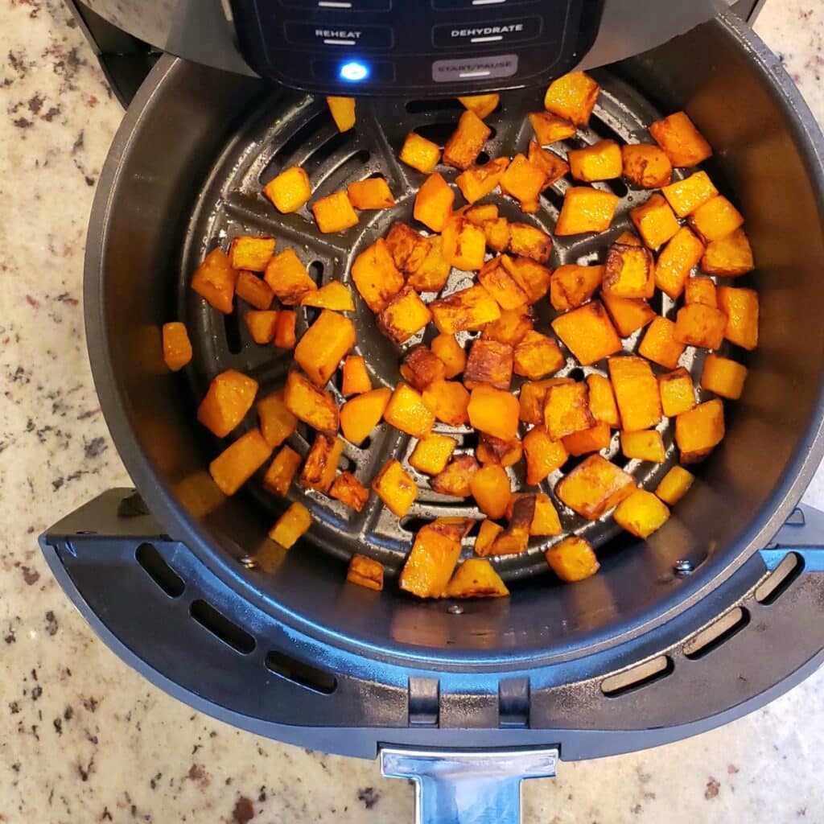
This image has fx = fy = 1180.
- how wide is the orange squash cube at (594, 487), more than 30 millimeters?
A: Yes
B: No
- B
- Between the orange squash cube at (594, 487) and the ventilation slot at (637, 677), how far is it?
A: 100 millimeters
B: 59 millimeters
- B
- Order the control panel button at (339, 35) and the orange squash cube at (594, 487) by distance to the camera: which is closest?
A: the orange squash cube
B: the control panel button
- B
